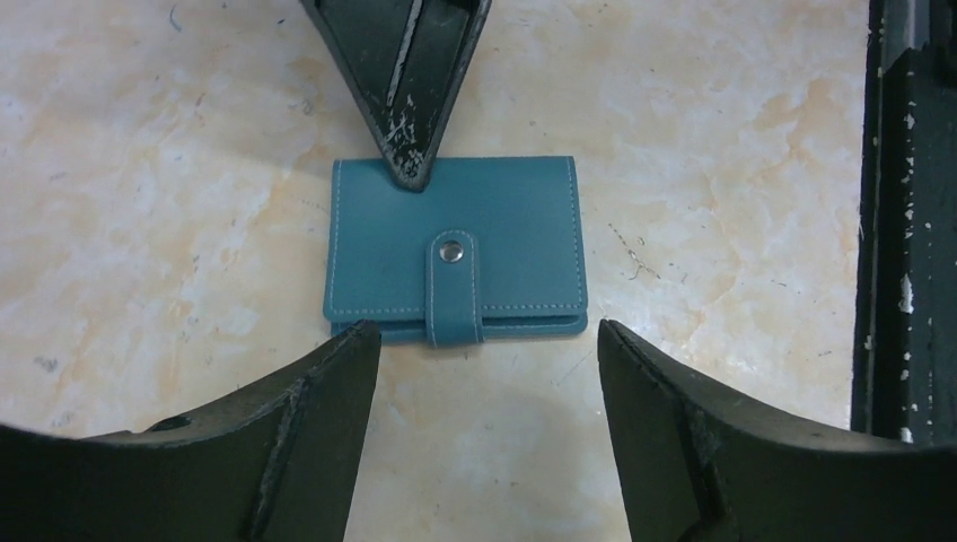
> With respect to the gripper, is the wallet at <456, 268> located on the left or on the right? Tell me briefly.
For alignment with the wallet at <456, 268>, the direction of travel is left.
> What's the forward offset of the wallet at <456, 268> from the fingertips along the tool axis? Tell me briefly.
The axial distance from the jaws to the wallet at <456, 268> is 0.04 m.
